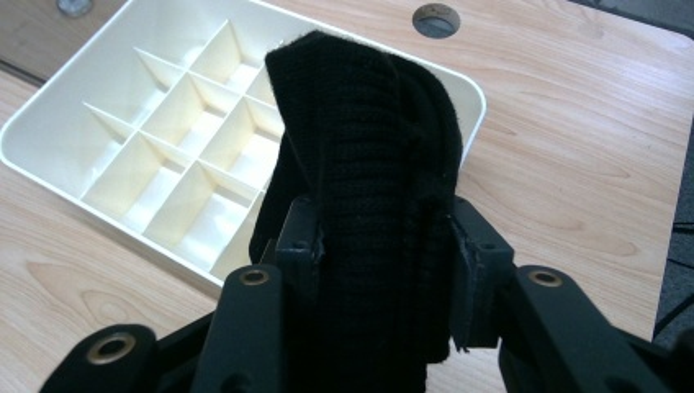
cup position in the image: Can't see any cup.
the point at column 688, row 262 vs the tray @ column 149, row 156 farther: The point at column 688, row 262.
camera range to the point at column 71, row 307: 272 mm.
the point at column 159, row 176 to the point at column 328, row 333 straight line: 290 mm.
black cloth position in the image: column 369, row 164
